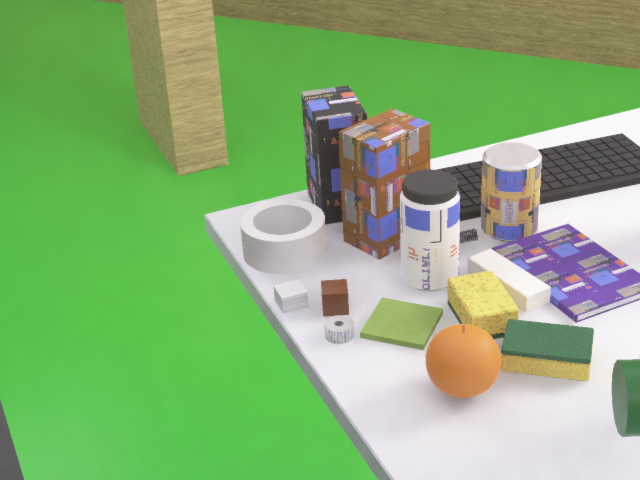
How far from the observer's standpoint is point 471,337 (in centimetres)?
118.1

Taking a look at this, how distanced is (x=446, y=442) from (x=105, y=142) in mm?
3006

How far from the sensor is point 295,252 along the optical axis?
4.670 feet

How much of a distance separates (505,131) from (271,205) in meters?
2.524

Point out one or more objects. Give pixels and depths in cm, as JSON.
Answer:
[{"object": "can", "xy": [510, 191], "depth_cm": 143.5}, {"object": "jar", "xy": [429, 229], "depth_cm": 133.6}]

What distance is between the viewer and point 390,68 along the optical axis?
4.421 meters

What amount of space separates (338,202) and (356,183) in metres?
0.100

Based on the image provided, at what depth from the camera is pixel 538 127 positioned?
3.911m

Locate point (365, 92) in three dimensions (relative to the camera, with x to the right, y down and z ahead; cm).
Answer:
(16.8, -54.5, 423.6)

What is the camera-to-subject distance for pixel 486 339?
118.6 cm

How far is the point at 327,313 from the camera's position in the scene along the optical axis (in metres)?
1.351

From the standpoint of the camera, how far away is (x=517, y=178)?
4.675 ft

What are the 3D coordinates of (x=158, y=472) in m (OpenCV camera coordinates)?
(-0.355, 0.511, 2.519)

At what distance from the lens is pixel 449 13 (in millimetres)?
4526

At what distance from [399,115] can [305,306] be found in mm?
275

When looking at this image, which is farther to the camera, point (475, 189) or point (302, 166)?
point (302, 166)

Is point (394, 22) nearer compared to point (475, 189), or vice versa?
point (475, 189)
